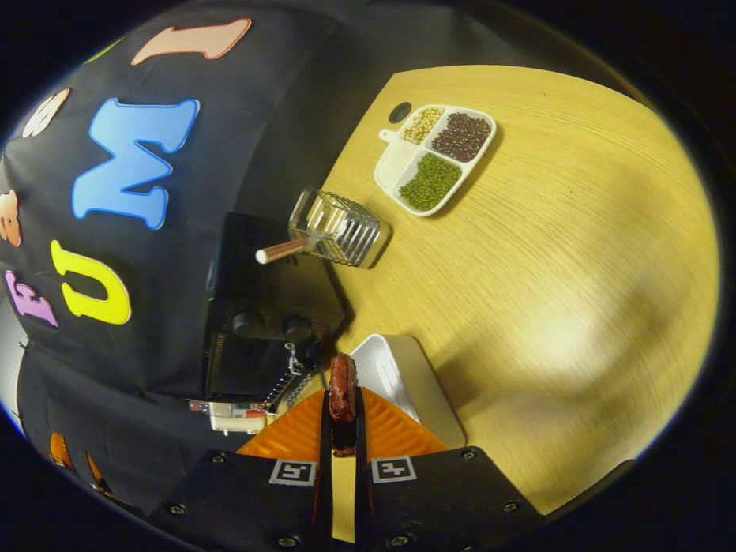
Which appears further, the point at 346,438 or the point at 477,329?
the point at 477,329

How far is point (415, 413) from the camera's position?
160mm

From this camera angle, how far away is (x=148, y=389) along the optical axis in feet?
1.843

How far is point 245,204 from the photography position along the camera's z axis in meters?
0.499

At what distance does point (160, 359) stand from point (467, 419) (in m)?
0.893

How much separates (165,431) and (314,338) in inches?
37.98

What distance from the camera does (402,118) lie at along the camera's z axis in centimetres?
32.3

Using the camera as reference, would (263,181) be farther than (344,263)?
Yes

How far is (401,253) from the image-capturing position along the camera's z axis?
11.38 inches

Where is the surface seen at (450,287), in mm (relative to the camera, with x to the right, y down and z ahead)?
(77, 12, 226)

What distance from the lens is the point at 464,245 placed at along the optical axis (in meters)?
0.221

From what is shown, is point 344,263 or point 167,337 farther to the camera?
point 167,337

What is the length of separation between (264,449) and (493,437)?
0.176 metres

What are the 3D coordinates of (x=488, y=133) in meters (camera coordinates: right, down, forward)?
(0.124, -0.158, 0.190)

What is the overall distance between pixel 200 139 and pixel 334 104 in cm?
29.4

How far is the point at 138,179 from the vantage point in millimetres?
350

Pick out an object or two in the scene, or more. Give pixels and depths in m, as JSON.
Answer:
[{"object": "oven", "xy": [262, 311], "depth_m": 0.273}, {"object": "meat", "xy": [342, 389], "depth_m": 0.104}, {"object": "white tray", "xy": [411, 382], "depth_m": 0.187}]

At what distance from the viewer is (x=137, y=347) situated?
0.532m
